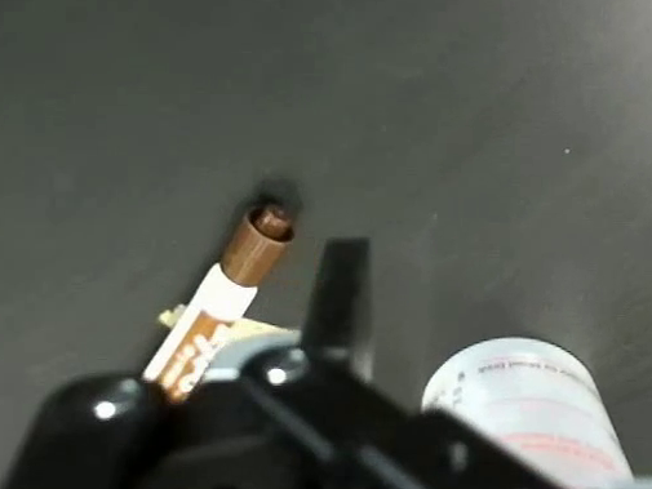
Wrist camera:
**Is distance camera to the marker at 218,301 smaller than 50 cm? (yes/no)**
Yes.

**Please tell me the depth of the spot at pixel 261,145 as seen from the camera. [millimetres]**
About 315 mm.

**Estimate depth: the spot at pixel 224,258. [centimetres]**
About 32.7 cm.

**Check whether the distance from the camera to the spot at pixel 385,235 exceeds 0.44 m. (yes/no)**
No.

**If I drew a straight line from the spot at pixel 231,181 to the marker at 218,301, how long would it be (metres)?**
About 0.041 m.

